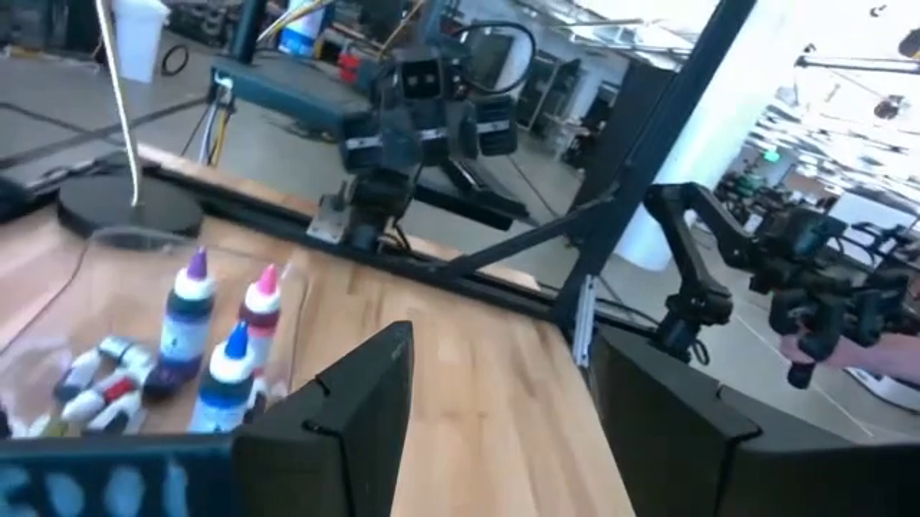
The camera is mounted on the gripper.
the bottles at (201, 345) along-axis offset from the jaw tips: 25.6 cm.
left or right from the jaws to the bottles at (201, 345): Left.
